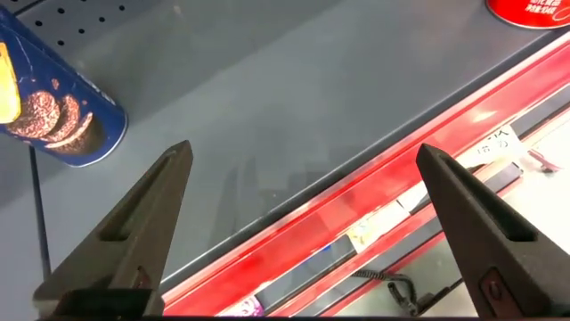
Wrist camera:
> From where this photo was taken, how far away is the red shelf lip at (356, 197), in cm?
About 19.4 centimetres from the camera.
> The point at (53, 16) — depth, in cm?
29.1 centimetres from the camera.
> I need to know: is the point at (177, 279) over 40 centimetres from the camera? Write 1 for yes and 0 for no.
0
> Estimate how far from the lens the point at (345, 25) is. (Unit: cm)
It's about 25.2 centimetres away.
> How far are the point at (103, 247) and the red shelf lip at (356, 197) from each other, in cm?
15.0 centimetres
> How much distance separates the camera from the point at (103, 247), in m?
The point at (103, 247) sits about 0.077 metres away.
